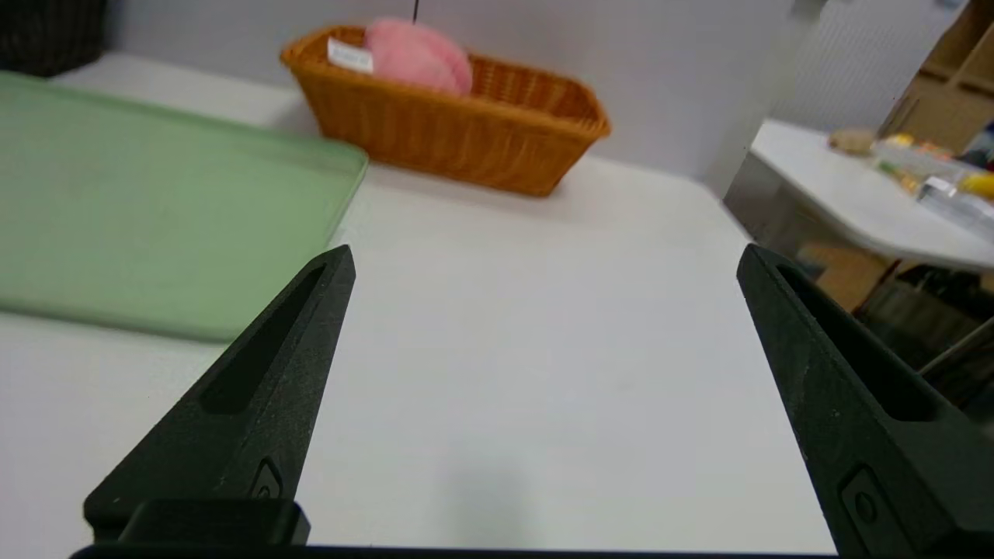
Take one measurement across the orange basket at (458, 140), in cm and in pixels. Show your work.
Actual size ~ 25.5 cm
Opposite edges: (294, 78), (590, 145)
Size in pixels = sqrt((590 - 294)**2 + (145 - 78)**2) = 303 px
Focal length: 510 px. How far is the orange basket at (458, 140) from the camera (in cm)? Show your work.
Depth = focal length * actual size / size in pixels = 510 * 25.5 / 303 = 42.9 cm
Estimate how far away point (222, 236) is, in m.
0.325
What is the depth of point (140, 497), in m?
0.059
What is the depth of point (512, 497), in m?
0.224
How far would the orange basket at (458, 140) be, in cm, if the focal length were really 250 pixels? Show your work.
Depth = focal length * actual size / size in pixels = 250 * 25.5 / 303 = 21.0 cm
